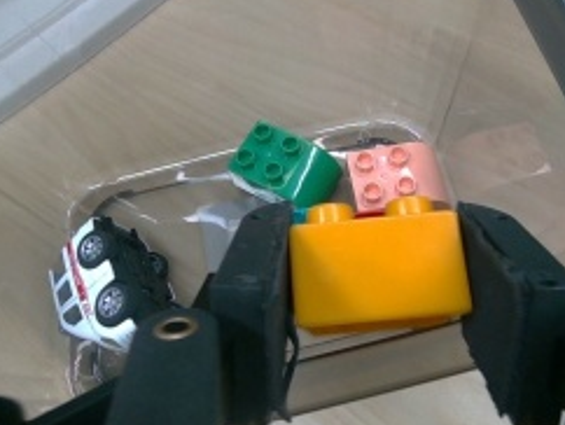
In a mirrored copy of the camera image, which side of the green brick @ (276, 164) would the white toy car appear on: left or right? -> Right
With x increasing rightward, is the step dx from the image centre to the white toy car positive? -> No
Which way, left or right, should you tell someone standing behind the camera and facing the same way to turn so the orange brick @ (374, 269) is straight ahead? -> Right
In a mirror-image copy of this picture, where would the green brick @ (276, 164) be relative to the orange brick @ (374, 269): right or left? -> Right
